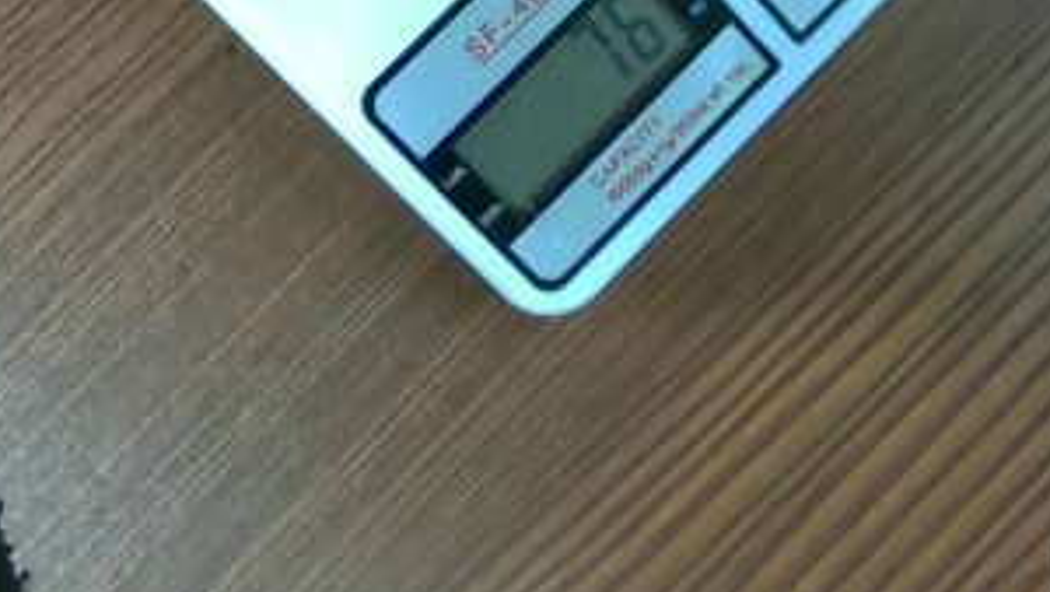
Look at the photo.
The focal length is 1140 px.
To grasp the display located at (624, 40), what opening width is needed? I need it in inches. Roughly 0.7 in.
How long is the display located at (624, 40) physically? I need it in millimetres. Roughly 50 mm.
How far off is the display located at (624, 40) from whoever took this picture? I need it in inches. Roughly 9.0 in.
